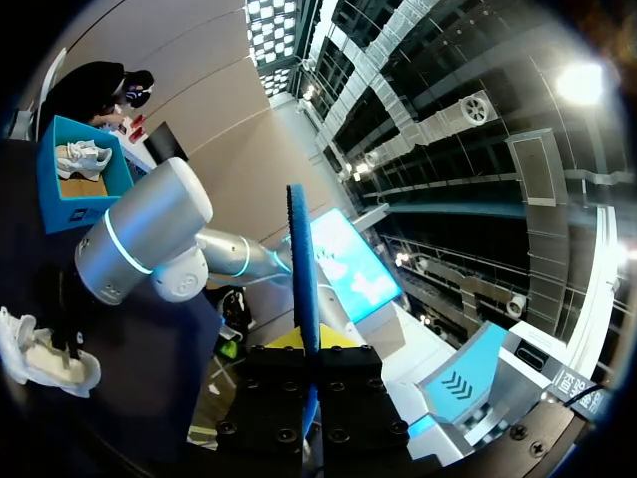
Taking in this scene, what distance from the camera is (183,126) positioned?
184.4 centimetres

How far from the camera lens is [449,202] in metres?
5.221

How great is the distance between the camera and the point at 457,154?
4.337 metres

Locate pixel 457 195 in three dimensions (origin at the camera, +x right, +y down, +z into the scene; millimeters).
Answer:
(4023, -1281, 5086)

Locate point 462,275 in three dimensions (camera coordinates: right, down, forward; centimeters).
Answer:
(488.9, 120.5, 590.1)

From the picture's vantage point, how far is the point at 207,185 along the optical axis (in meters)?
2.181

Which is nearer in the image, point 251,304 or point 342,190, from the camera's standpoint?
point 251,304

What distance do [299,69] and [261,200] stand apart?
7.088 m

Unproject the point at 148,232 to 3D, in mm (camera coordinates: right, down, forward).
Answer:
(-173, -8, 165)

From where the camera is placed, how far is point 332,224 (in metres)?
1.991

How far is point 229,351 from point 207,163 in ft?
6.994

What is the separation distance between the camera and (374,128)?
6.149 meters

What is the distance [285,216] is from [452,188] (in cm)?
529.2

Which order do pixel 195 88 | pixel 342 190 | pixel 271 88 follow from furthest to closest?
pixel 342 190 → pixel 271 88 → pixel 195 88

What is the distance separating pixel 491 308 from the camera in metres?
4.994

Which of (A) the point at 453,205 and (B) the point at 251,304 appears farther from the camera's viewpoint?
(A) the point at 453,205

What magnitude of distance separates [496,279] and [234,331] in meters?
6.954

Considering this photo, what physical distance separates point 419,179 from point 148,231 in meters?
7.233

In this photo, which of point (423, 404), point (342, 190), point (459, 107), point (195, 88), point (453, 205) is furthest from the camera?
point (342, 190)

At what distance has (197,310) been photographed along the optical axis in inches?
31.28

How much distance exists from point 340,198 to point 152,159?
26.451 ft

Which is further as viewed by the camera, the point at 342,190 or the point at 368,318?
the point at 342,190

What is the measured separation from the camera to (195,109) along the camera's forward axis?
1.779 meters
